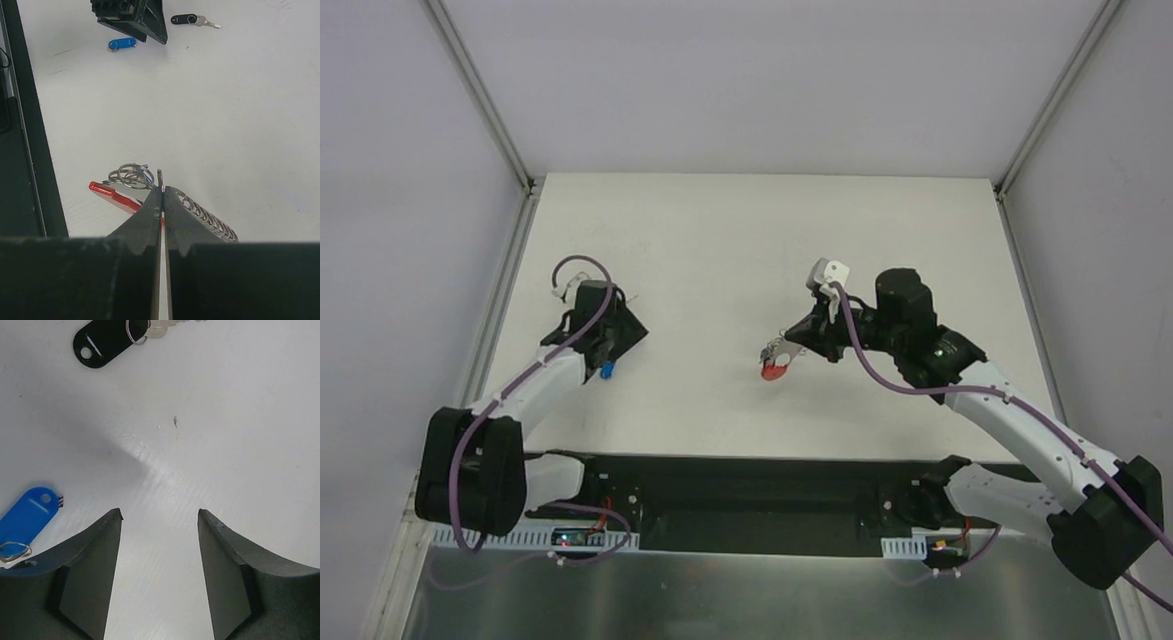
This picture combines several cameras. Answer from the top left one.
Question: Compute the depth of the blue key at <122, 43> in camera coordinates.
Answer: 462 mm

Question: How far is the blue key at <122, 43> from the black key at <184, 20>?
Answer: 123 mm

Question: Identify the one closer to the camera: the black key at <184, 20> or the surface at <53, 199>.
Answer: the surface at <53, 199>

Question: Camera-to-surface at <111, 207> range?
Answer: 359 mm

